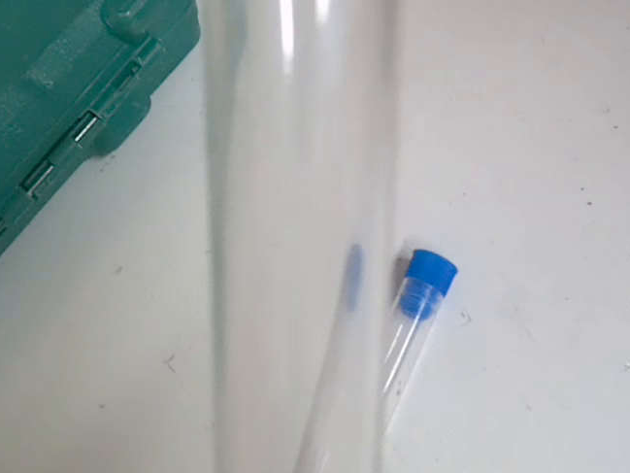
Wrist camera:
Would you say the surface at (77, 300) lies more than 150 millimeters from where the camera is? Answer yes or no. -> Yes
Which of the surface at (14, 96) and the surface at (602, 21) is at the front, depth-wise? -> The surface at (14, 96)
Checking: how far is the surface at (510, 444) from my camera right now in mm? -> 211 millimeters
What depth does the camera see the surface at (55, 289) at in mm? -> 247 millimeters
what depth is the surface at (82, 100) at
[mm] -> 232 millimeters
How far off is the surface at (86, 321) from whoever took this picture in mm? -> 241 millimeters
